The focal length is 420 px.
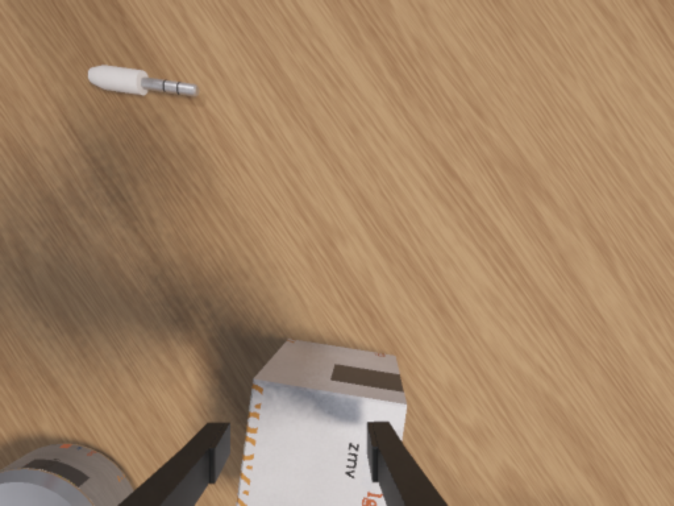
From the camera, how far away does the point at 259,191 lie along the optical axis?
0.224 meters

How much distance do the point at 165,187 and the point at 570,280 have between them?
21.7 centimetres

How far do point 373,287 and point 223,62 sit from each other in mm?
144

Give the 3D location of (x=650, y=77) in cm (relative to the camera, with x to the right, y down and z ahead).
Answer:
(15.5, -8.7, 20.8)

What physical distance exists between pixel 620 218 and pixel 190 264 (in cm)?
22.3

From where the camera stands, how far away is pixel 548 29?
0.693 feet

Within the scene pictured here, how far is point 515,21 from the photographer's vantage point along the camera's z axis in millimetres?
212

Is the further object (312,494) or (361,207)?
(361,207)

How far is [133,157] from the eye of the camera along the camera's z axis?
0.751 ft

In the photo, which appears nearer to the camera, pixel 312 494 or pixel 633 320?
pixel 312 494

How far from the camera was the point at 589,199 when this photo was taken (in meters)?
0.211

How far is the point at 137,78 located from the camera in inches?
8.52

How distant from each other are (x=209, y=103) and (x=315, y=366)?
0.149 m

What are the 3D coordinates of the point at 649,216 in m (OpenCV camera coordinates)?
(0.155, -0.018, 0.209)

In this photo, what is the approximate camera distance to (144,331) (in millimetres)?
230

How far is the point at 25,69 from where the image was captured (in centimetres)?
23.3
